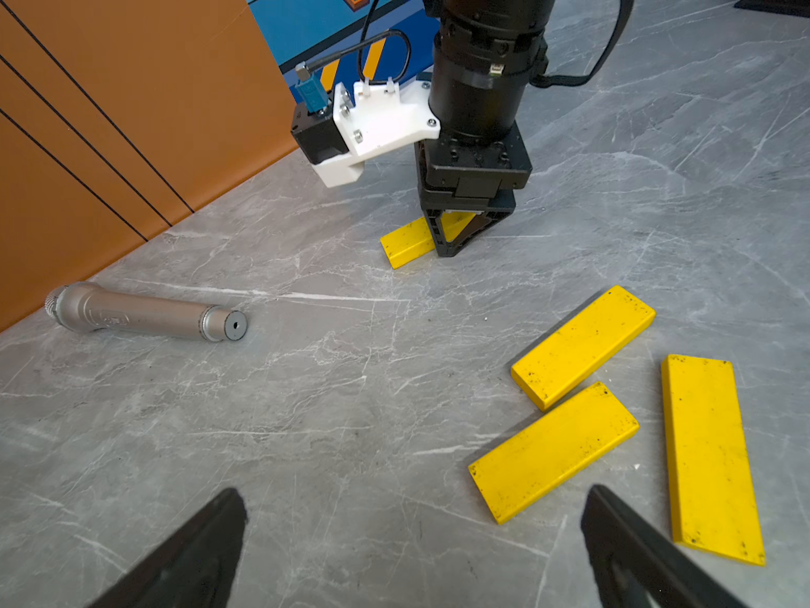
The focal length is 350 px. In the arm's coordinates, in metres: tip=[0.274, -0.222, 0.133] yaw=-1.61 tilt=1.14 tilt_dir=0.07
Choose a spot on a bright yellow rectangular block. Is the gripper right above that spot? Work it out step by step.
Bright yellow rectangular block: at (570, 355)
Where the gripper would land: (468, 549)
Gap right in the image ≈ 0.074 m
Gap up in the image ≈ 0.092 m
Image right, in the arm's axes = (cos(yaw), sin(yaw)) = (cos(-1.61), sin(-1.61)) = (-0.039, -0.999)
Image up, in the arm's axes = (-sin(yaw), cos(yaw)) = (0.999, -0.039)
Move = gap right × image right + gap up × image up = 0.074 × (-0.039, -0.999) + 0.092 × (0.999, -0.039) = (0.089, -0.078) m
New position = tip + move = (0.274, -0.222) + (0.089, -0.078) = (0.363, -0.300) m
Distance to move = √(0.089² + (-0.078)²) = 0.118 m
Lined up (within 0.02 m)? 0.118 ≥ 0.02, so no
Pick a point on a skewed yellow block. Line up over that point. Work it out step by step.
Skewed yellow block: at (407, 242)
Where the gripper would land: (468, 549)
Gap right in the image ≈ -0.030 m
Gap up in the image ≈ 0.211 m
Image right, in the arm's axes = (cos(yaw), sin(yaw)) = (cos(-1.61), sin(-1.61)) = (-0.039, -0.999)
Image up, in the arm's axes = (-sin(yaw), cos(yaw)) = (0.999, -0.039)
Move = gap right × image right + gap up × image up = -0.030 × (-0.039, -0.999) + 0.211 × (0.999, -0.039) = (0.212, 0.022) m
New position = tip + move = (0.274, -0.222) + (0.212, 0.022) = (0.486, -0.200) m
Distance to move = √(0.212² + 0.022²) = 0.213 m
Already lined up (within 0.02 m)? 0.213 ≥ 0.02, so no
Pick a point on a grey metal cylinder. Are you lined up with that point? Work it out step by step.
Grey metal cylinder: at (84, 307)
Where the gripper would land: (468, 549)
Gap right in the image ≈ -0.357 m
Gap up in the image ≈ 0.194 m
Image right, in the arm's axes = (cos(yaw), sin(yaw)) = (cos(-1.61), sin(-1.61)) = (-0.039, -0.999)
Image up, in the arm's axes = (-sin(yaw), cos(yaw)) = (0.999, -0.039)
Move = gap right × image right + gap up × image up = -0.357 × (-0.039, -0.999) + 0.194 × (0.999, -0.039) = (0.208, 0.349) m
New position = tip + move = (0.274, -0.222) + (0.208, 0.349) = (0.482, 0.127) m
Distance to move = √(0.208² + 0.349²) = 0.406 m
Lined up (within 0.02 m)? 0.406 ≥ 0.02, so no
